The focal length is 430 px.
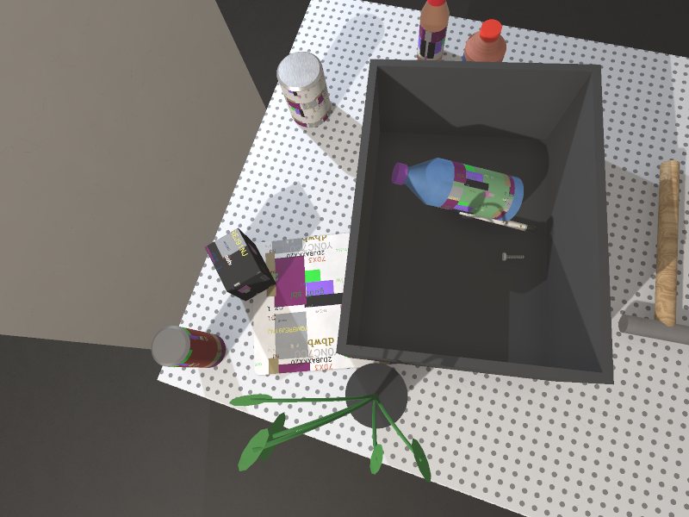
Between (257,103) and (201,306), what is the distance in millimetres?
818

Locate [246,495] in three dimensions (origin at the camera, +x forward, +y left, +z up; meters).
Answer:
(1.420, 0.326, -0.791)

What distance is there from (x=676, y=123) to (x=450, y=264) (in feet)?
1.458

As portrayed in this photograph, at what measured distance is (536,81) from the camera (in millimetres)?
580

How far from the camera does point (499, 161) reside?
0.709 meters

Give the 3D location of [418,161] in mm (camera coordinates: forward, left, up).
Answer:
(724, -127, 165)

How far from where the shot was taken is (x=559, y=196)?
629 mm

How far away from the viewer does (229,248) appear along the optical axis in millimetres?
629

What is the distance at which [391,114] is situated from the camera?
691 mm

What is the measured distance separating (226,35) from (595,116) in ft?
2.894

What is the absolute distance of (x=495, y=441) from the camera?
0.605 metres

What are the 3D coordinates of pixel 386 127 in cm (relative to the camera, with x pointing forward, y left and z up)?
(72.9, -7.2, 22.5)

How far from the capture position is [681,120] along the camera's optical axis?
2.296 feet

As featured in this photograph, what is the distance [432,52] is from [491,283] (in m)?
0.410

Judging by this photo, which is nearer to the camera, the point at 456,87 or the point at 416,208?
the point at 456,87

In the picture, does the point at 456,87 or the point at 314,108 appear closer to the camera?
the point at 456,87

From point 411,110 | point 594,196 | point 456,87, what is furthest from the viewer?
point 411,110

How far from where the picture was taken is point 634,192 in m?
0.677

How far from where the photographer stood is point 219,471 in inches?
57.02

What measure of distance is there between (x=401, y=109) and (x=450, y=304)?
316 millimetres

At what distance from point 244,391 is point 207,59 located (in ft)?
2.558

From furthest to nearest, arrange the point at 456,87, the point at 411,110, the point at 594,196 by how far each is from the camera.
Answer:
1. the point at 411,110
2. the point at 456,87
3. the point at 594,196

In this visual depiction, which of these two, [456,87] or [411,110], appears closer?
[456,87]
